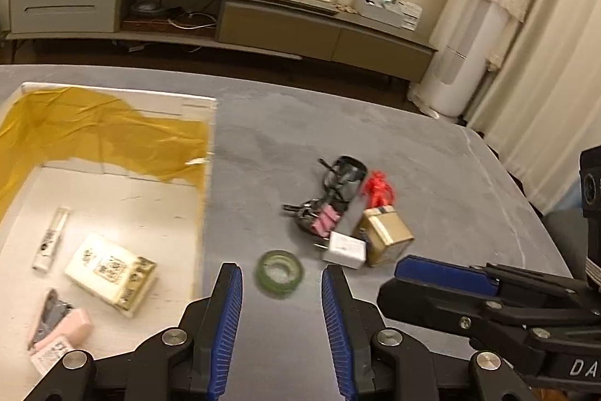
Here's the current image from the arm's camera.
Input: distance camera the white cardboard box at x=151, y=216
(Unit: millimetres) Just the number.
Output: 345
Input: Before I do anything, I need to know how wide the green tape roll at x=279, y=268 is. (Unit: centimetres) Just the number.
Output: 4.7
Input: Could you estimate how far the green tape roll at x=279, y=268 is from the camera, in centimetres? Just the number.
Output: 34.4
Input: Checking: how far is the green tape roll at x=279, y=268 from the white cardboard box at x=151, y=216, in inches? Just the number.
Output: 5.8
